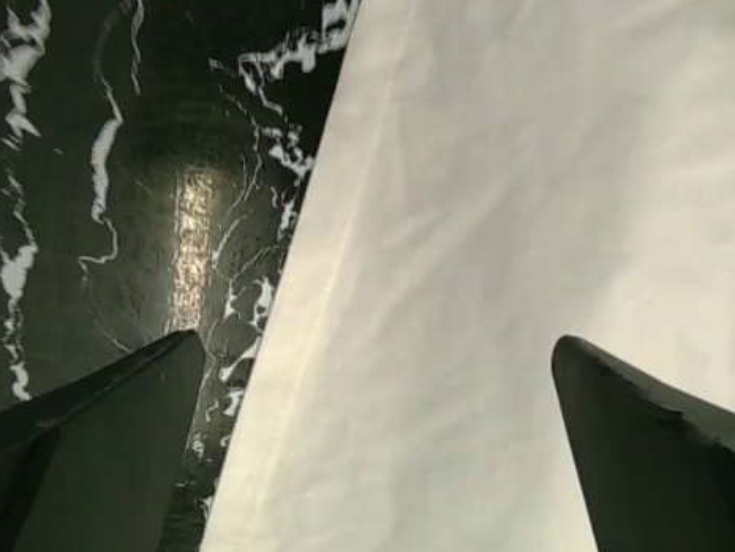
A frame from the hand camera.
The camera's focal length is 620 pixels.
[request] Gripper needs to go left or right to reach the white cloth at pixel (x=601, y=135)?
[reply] right
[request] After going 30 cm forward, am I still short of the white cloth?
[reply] no
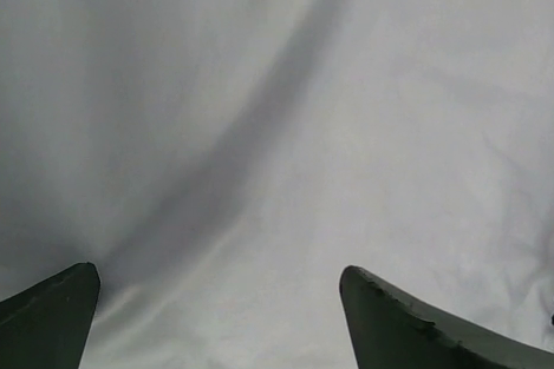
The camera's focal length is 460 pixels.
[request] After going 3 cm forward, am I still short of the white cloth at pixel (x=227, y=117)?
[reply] yes
